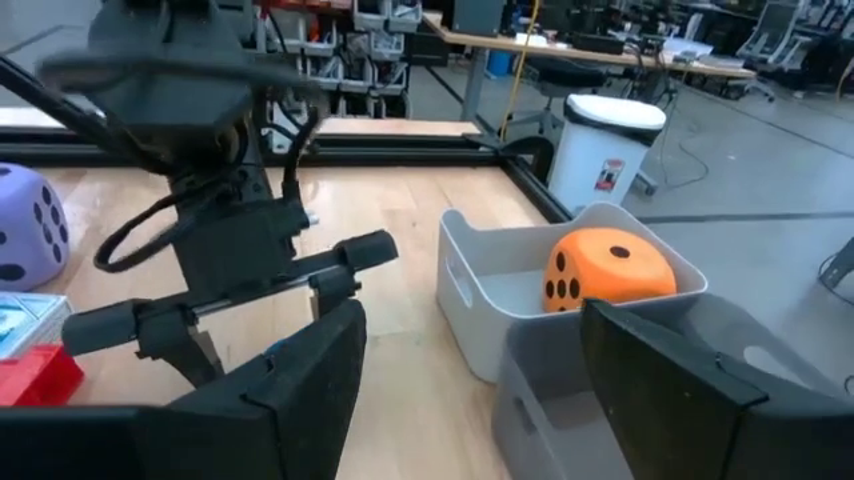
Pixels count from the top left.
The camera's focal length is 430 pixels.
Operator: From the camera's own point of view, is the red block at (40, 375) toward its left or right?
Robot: Left.
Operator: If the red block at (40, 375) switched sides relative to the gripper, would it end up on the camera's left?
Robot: No.
